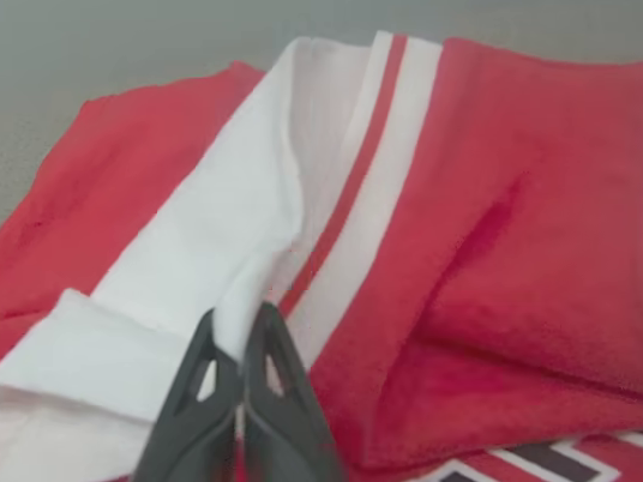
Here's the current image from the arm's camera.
1. i need the depth for the surface at (342, 70)
Tell me briefly.
Maybe 14.9 cm.
2. Which has the lower depth value, the surface at (386, 76) or the surface at (17, 24)? Tell me briefly.
Looks like the surface at (386, 76).
3. How far apart, point to point, are the surface at (342, 70) and the surface at (386, 76)? Tell me briefly.
I'd say 1.1 cm.
4. Camera-to-surface at (338, 220) range? Tell me briefly.
Somewhere near 13.5 cm.
5. Is the surface at (397, 161) more distant from the camera than 20 cm? Reply YES or NO.
NO
6. Can you tell if the surface at (350, 354) is more than 22 cm away from the camera? Reply YES or NO.
NO
